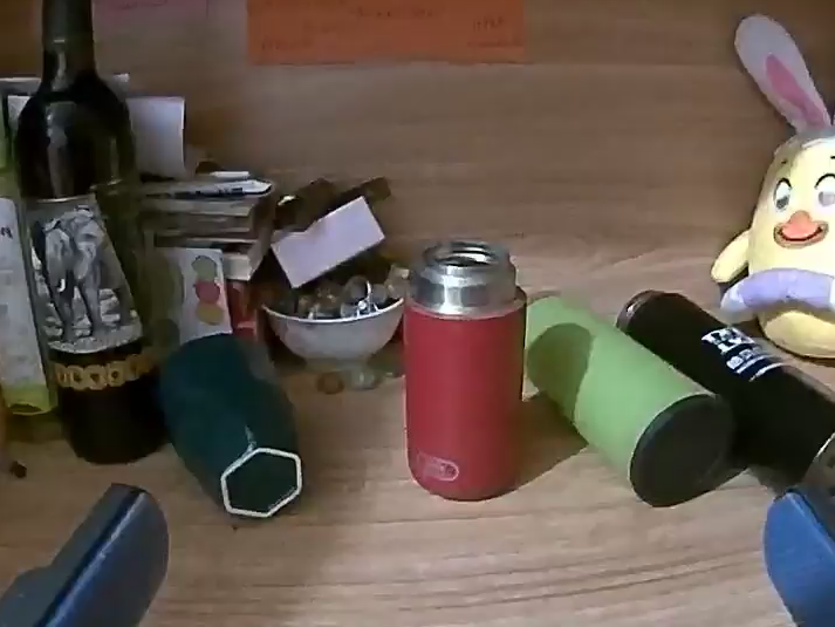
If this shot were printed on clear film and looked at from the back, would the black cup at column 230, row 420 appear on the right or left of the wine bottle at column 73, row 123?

Left.

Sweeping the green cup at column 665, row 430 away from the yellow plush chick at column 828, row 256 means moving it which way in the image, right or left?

Left.

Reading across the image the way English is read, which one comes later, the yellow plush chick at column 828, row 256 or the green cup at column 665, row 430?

The yellow plush chick.

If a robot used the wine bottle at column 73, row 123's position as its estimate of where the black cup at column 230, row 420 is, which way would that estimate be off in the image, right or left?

Left.

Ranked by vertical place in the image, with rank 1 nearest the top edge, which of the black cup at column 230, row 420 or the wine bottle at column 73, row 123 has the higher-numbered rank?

The black cup.

